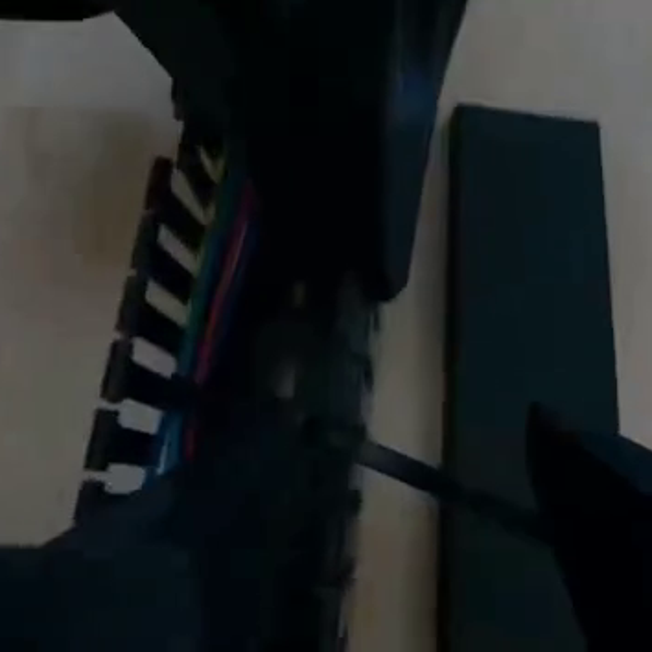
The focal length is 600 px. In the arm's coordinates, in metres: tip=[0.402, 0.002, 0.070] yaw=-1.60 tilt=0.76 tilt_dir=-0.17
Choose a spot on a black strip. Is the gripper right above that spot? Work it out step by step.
Black strip: pixel (461, 494)
Spot straight below the gripper: (360, 479)
Error right in the picture ≈ 0.027 m
Error up in the picture ≈ -0.004 m
Picture right, in the arm's axes = (cos(yaw), sin(yaw)) = (cos(-1.60), sin(-1.60)) = (-0.029, -1.000)
Picture up, in the arm's axes = (-sin(yaw), cos(yaw)) = (1.000, -0.029)
Move = error right × picture right + error up × picture up = 0.027 × (-0.029, -1.000) + (-0.004) × (1.000, -0.029) = (-0.005, -0.027) m
Target = tip + move = (0.402, 0.002) + (-0.005, -0.027) = (0.397, -0.025) m
Length of the move = √((-0.005)² + (-0.027)²) = 0.027 m
Lined up (within 0.02 m)? 0.027 ≥ 0.02, so no
